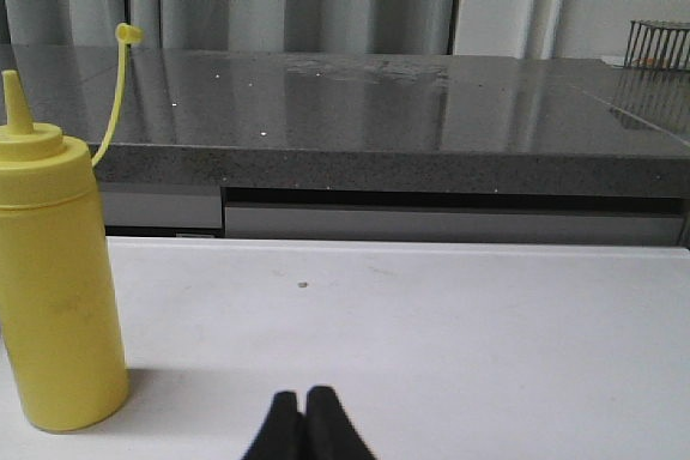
For a straight-on approach to the bottle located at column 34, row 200, what lateral and vertical repositioning does the gripper need first?
1. 13.3 cm to the right, 0.4 cm up
2. 13.3 cm to the left, 0.4 cm up
Answer:
2.
What is the forward (approach-axis) distance from the jaw tips to the bottle?
1. 71.8 cm
2. 36.0 cm
3. 18.0 cm
4. 143.5 cm
Answer:
3.
